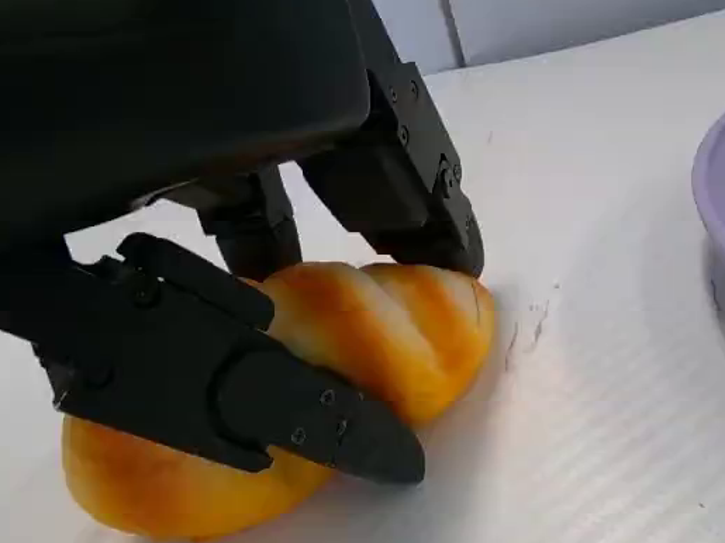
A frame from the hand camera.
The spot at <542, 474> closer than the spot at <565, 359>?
yes
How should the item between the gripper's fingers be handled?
It should be held with a gentle, even grip so that it is neither crushed nor dropped.
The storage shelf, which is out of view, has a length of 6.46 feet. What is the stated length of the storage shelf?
6.46 feet
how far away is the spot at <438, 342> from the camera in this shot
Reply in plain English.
Somewhere near 127 mm.
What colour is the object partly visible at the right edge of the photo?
The object at the right edge is light purple.
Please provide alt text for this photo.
A black robotic gripper grasps a bread-like loaf on a white surface.
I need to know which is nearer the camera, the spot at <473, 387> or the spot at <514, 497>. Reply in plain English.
The spot at <514, 497> is closest.
